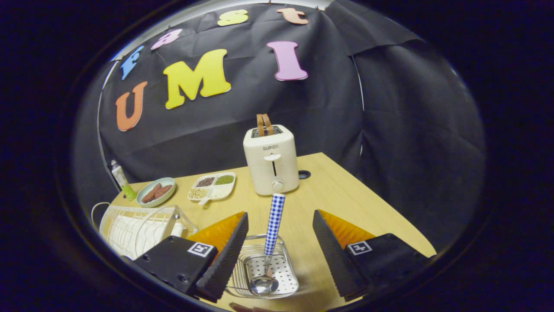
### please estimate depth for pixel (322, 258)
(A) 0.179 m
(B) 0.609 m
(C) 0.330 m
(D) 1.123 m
(A) 0.179 m

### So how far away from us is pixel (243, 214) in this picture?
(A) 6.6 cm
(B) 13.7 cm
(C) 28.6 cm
(B) 13.7 cm

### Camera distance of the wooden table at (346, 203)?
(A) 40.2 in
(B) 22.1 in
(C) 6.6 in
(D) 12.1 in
(D) 12.1 in

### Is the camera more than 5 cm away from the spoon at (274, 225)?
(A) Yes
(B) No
(A) Yes

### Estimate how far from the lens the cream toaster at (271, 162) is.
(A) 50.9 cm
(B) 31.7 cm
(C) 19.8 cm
(B) 31.7 cm

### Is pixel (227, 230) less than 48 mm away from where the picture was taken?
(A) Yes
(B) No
(B) No

